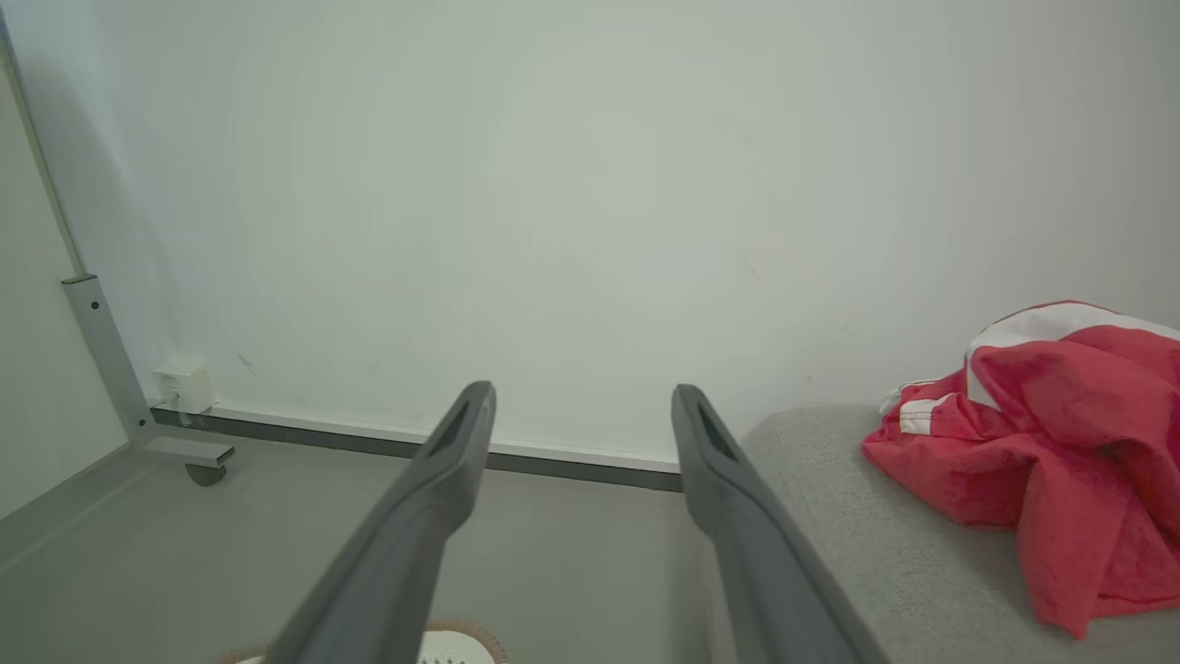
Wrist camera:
[request] Looking at the picture, what's the actual width of the small white box at (182, 376)?
A) 0.061 metres
B) 0.097 metres
[reply] B
[request] How far away from the viewer does the dark baseboard at (653, 480) sit?
A) 0.829 metres
B) 1.347 metres
[reply] A
[request] Please determine how far apart the dark baseboard at (653, 480) and the grey seat at (924, 570) are.
A) 0.158 metres
B) 0.242 metres
C) 0.370 metres
D) 0.567 metres
[reply] D
